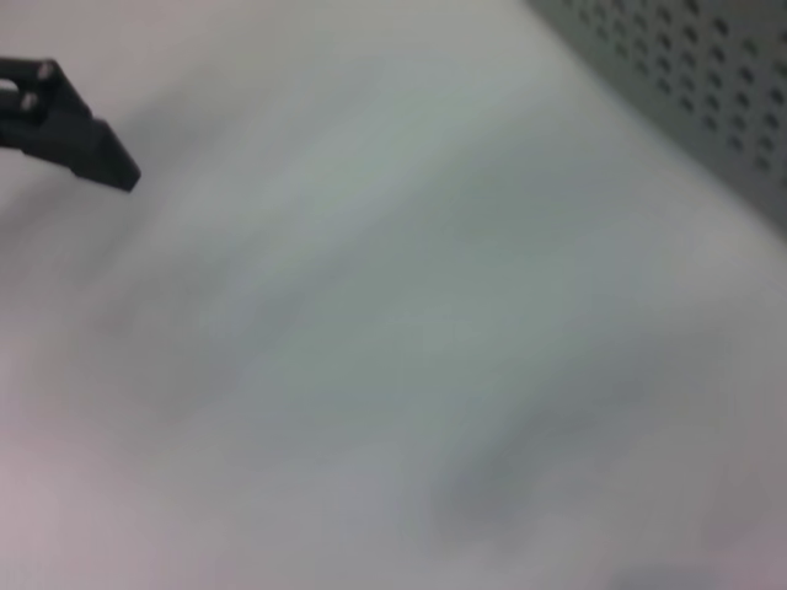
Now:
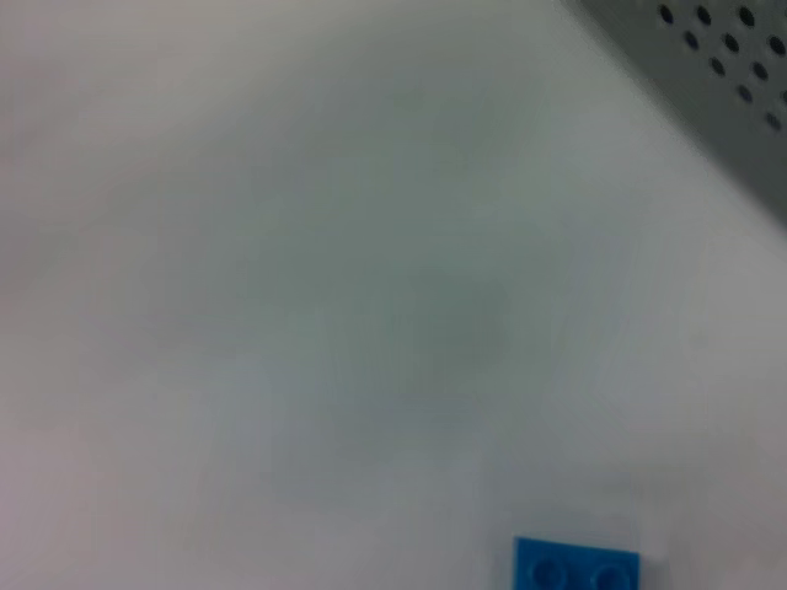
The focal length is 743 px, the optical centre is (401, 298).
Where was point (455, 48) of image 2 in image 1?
[523, 153]
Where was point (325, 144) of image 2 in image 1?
[419, 245]
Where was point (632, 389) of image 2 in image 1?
[699, 434]
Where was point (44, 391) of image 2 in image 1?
[214, 461]
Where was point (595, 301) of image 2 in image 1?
[659, 357]
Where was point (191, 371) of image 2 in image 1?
[320, 439]
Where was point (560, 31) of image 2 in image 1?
[613, 126]
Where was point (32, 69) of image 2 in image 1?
[201, 214]
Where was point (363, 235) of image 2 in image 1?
[453, 316]
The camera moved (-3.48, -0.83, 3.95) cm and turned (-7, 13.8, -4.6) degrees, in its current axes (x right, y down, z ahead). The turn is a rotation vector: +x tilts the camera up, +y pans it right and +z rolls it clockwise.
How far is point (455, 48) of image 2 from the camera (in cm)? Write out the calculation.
Same point in image 1: (523, 153)
Lens distortion: small
With the camera's turn undone = (523, 153) rotated by (7, -13.8, 4.6) degrees = (359, 61)
Shift in x = 359 - 455 = -96 px
Pixels from centre = 359 - 401 = -42 px
Depth = (focal length * move right - pixels from centre * move ahead) / shift = (743 * (-3.48) - (-42) * 3.95) / (-96) = (-2585.64 - (-165.9)) / (-96) = -2419.74 / (-96) = 25.2 cm
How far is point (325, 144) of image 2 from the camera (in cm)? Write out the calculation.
Same point in image 1: (419, 245)
Lens distortion: small
With the camera's turn undone = (419, 245) rotated by (7, -13.8, 4.6) degrees = (244, 144)
Shift in x = 244 - 325 = -81 px
Pixels from centre = 244 - 401 = -157 px
Depth = (focal length * move right - pixels from centre * move ahead) / shift = (743 * (-3.48) - (-157) * 3.95) / (-81) = (-2585.64 - (-620.15)) / (-81) = -1965.49 / (-81) = 24.3 cm
